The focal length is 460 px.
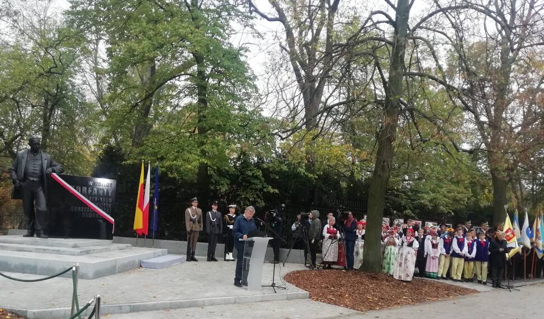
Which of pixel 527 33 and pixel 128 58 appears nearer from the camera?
pixel 527 33

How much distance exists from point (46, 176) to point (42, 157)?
1.65 feet

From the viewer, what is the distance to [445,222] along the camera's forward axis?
75.5 ft

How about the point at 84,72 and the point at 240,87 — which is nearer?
the point at 240,87

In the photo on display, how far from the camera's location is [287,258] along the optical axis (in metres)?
15.9

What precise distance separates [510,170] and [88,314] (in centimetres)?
1637

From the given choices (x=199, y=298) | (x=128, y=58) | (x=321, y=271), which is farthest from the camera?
(x=128, y=58)

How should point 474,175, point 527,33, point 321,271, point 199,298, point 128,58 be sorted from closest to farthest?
point 199,298 → point 527,33 → point 321,271 → point 128,58 → point 474,175

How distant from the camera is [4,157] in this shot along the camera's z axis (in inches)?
952

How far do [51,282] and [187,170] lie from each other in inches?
336

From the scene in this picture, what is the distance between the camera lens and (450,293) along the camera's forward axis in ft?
43.2

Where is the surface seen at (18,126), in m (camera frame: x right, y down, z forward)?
(-12.72, -1.66, 22.88)

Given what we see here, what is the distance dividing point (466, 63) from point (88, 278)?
11.2m

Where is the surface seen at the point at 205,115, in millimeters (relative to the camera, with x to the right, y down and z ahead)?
(-2599, -1704, 17797)

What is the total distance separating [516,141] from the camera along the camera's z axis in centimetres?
1532

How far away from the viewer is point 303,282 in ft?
39.0

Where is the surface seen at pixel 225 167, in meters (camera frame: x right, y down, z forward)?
(-1.78, 0.32, 17.28)

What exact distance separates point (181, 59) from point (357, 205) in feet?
31.8

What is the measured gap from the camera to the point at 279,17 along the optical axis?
18266mm

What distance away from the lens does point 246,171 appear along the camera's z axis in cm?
1819

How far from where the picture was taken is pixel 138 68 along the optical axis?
922 inches

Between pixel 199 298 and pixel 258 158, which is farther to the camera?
pixel 258 158

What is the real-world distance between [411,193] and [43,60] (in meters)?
19.2
